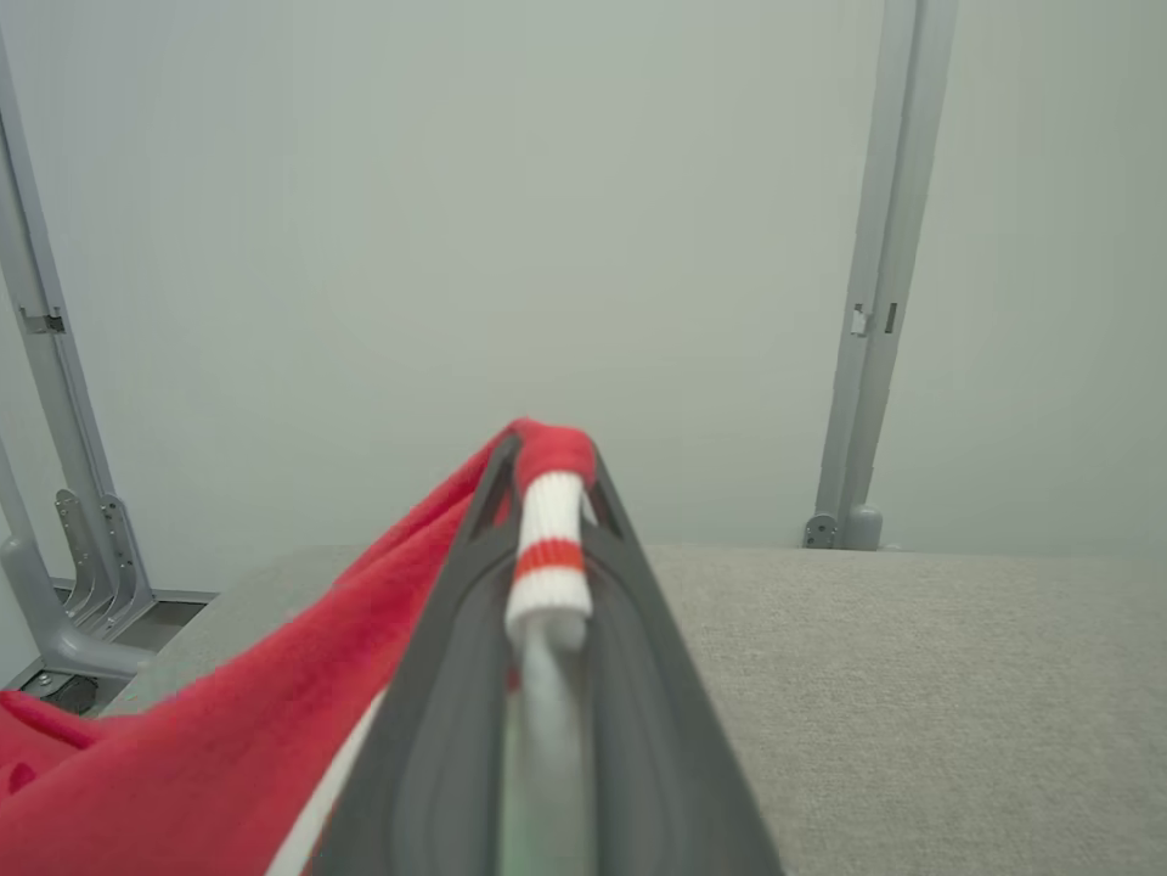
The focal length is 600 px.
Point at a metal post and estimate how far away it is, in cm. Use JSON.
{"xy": [869, 324], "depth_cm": 67.1}
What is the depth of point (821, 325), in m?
0.667
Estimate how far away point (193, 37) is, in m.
0.623
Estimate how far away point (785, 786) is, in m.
0.259
